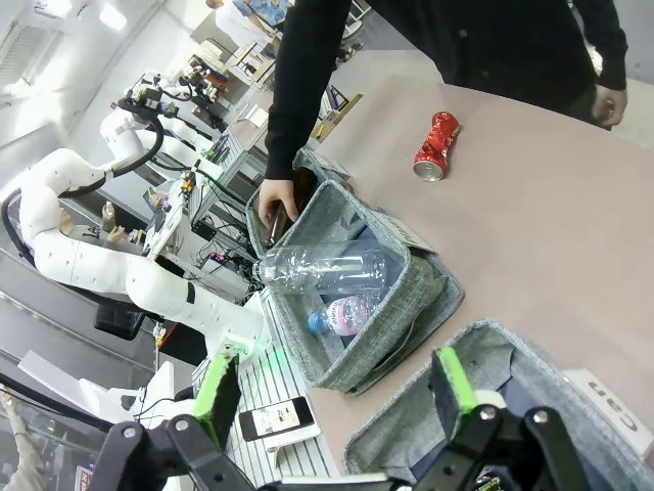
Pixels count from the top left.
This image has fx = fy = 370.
- For this image, determine the depth of the surface at (551, 19).
- 460 mm
- What's the depth of the surface at (410, 414) in this frame?
- 379 mm
- Is the surface at (139, 99) nearer to the point the photo was taken from than the red can @ (434, 146)?
- No
- depth from camera for the surface at (168, 19)
- 4228 mm
- From this vantage point, how far off is the surface at (125, 342)?
- 3955 mm
- How far does the camera sit from the surface at (59, 295)?
- 3486 mm
- What depth would a depth sensor at the camera report for the surface at (426, 153)?
- 578 mm
- Length of the straight line joining the surface at (139, 99) and the red can @ (434, 146)?
- 769 mm
